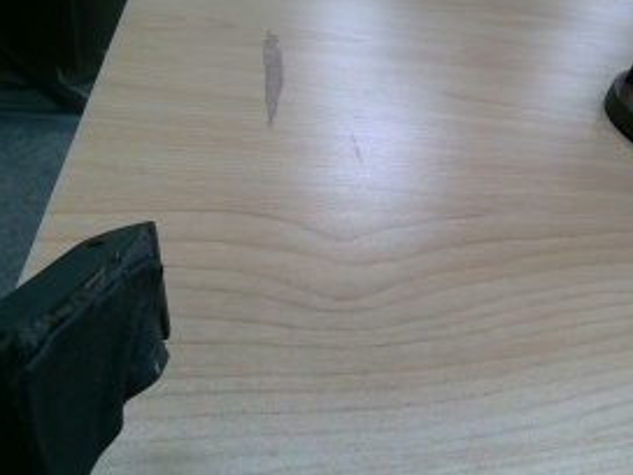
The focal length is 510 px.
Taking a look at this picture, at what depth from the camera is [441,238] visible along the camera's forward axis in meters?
0.178

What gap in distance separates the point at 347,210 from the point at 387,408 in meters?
0.076

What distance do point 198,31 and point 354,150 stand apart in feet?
0.392

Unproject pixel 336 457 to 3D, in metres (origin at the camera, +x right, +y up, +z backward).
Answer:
(0.005, -0.052, -0.120)

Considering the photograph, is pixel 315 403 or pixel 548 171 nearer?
pixel 315 403

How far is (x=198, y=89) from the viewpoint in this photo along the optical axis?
0.748ft

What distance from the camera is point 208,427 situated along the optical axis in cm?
12.3

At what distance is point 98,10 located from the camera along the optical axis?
1.236m

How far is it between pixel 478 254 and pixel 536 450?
69mm

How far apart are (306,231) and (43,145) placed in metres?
1.236

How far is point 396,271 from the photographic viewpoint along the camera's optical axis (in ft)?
0.541

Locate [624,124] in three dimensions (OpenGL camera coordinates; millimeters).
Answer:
(165, 60, -254)

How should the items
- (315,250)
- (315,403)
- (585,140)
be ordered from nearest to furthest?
(315,403) → (315,250) → (585,140)

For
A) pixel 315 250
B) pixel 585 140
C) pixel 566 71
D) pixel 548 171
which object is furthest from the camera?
pixel 566 71

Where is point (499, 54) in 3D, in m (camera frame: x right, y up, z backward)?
(0.116, 0.116, -0.308)

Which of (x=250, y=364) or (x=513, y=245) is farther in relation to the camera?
(x=513, y=245)

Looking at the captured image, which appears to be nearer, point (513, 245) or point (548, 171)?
point (513, 245)

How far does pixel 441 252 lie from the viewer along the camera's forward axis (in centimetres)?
17.4

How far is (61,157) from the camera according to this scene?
1201mm

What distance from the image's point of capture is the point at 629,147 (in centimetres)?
24.7

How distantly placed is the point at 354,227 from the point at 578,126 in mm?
157

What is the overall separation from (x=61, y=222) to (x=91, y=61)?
4.237 feet

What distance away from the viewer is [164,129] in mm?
204
